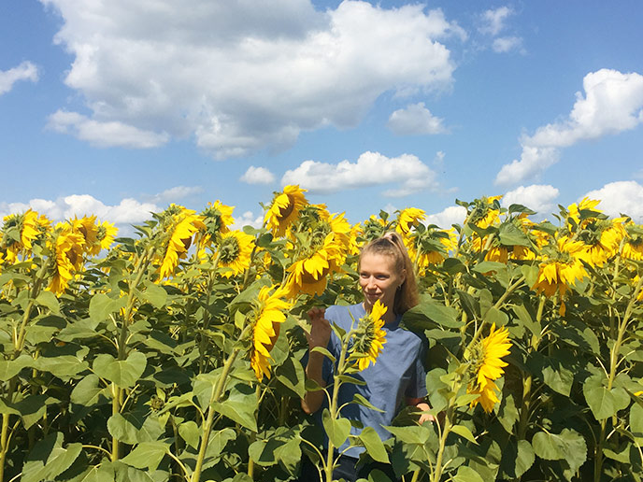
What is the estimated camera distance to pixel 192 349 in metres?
3.01

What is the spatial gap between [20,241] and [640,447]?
12.6 ft

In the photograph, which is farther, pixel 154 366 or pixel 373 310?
pixel 154 366

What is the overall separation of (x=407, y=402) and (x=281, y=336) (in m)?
1.13

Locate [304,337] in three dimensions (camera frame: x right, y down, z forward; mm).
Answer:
(-76, 445, 2546)

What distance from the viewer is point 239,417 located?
1.96 metres

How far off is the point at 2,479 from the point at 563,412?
110 inches

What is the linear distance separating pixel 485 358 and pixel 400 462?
1.90 ft

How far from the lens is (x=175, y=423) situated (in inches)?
96.8

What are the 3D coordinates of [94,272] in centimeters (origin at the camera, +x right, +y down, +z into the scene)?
(-156, 22, 399)

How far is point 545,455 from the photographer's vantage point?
2.60 meters

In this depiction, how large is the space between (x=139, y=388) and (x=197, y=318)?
55 cm

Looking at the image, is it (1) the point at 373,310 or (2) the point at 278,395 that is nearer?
(1) the point at 373,310

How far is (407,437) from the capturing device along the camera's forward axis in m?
2.17

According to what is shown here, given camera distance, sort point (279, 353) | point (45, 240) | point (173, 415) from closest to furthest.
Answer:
point (279, 353)
point (173, 415)
point (45, 240)

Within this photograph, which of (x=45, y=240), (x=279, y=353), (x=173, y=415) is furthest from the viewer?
(x=45, y=240)

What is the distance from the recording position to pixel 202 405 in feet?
7.11

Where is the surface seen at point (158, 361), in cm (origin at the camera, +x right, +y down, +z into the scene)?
(-91, 68, 318)

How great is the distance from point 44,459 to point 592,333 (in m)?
2.73

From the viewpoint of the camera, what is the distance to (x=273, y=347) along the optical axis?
215 centimetres

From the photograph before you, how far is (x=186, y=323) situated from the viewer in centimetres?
313

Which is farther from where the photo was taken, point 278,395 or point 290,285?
point 278,395

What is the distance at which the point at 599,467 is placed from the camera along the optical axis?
2.81m
